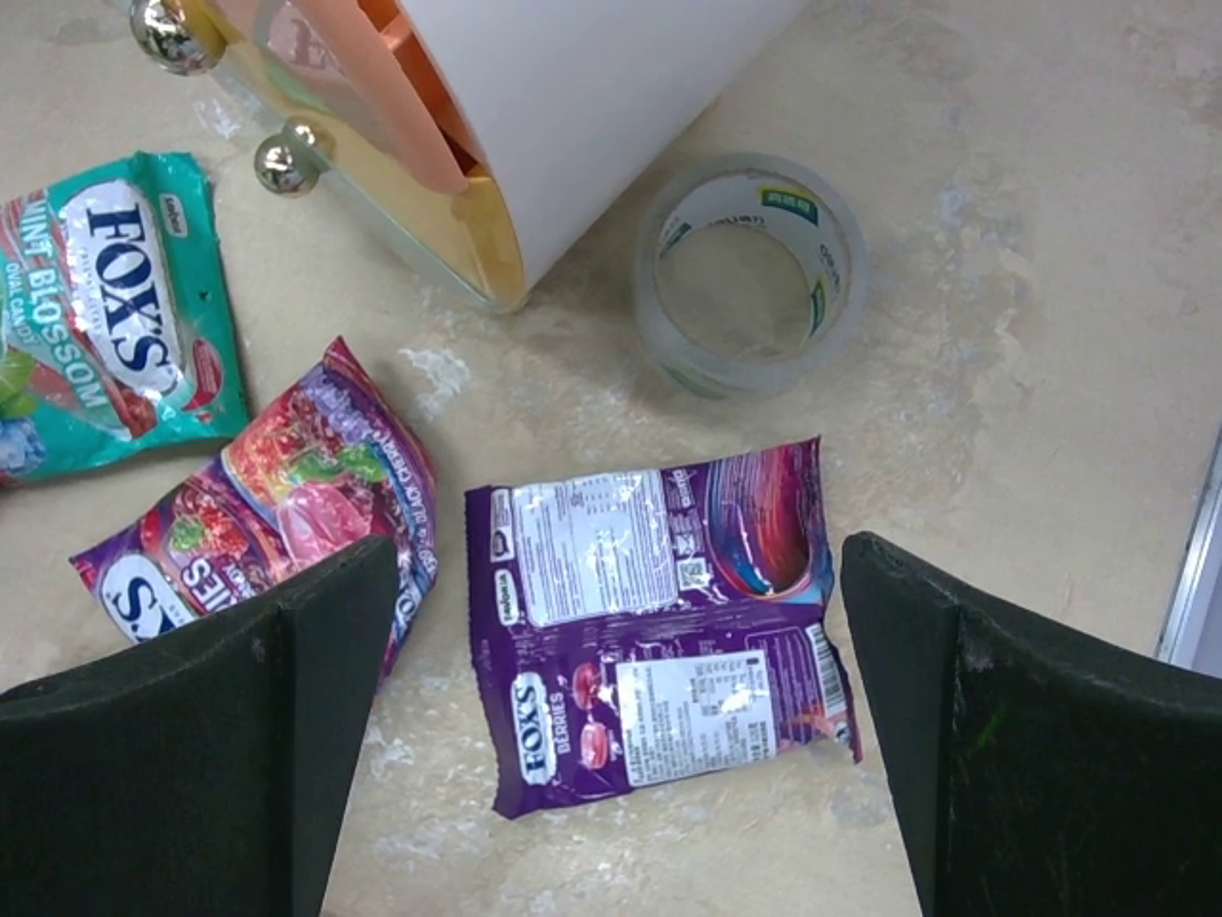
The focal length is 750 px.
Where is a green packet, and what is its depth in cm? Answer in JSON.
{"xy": [117, 329], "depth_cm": 29.7}
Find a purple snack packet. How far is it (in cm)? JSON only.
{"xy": [652, 648], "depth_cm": 30.0}
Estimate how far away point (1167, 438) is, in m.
0.35
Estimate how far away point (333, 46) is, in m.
0.14
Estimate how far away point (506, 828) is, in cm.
31.8
